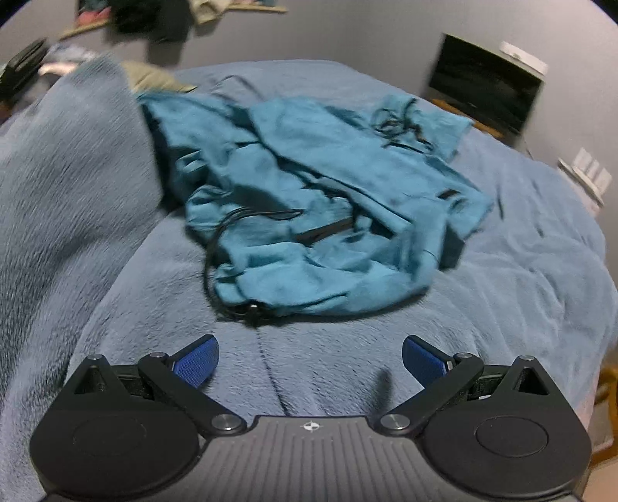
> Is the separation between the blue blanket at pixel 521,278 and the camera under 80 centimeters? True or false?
True.
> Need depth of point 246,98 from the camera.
Approximately 67.6 centimeters.
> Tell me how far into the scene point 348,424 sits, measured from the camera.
Approximately 5.7 centimeters.
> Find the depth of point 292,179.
Approximately 51.9 centimeters.
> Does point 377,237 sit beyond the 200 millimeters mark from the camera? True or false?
True.
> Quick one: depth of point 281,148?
Approximately 57.6 centimeters.
